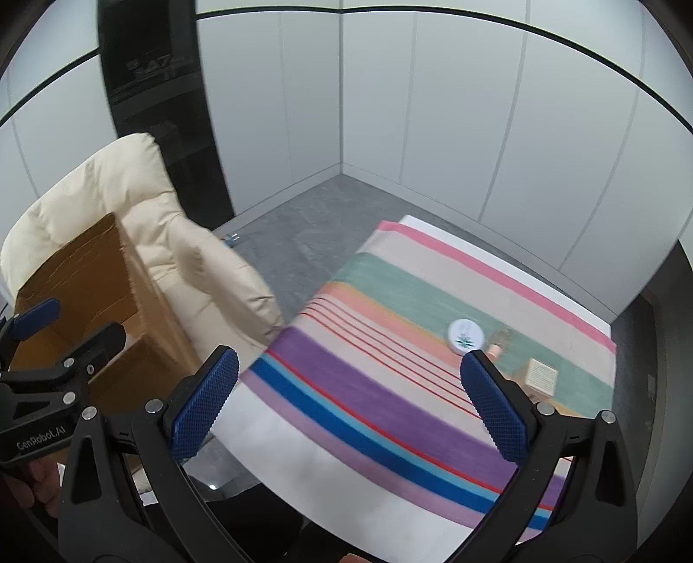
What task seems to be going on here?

A gripper seems to be getting ready to pick up one of the small items on the striped surface.

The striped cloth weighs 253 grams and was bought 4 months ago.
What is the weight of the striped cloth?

The striped cloth weighs 253 grams.

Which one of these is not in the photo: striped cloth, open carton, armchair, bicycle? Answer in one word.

Bicycle

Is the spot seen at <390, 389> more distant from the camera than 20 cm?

Yes.

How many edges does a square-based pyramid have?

Eight edges

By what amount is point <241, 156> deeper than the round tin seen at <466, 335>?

Roughly 68.8 cm.

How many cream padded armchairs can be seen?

There is one cream padded armchair.

